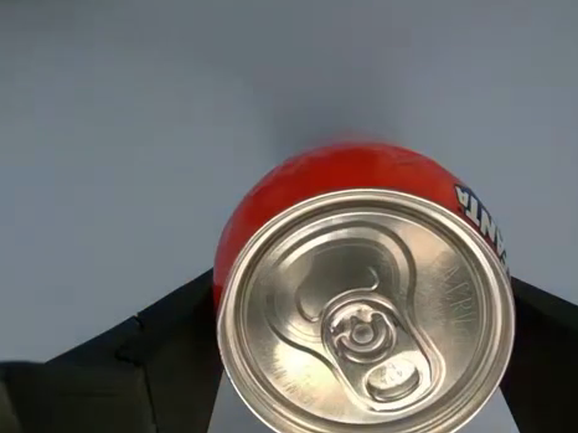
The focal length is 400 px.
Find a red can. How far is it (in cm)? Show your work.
Location: (364, 236)
Edge pixels: (215, 291), (508, 286)
Size in pixels = √((508 − 215)² + (291 − 286)²) = 293 px
Physical size ≈ 5.8 cm
Distance from the camera = focal length × physical size / size in pixels = 400 × 5.8 / 293 = 7.9 cm
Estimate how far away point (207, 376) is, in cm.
8.4
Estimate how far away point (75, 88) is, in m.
0.237
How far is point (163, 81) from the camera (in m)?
0.234
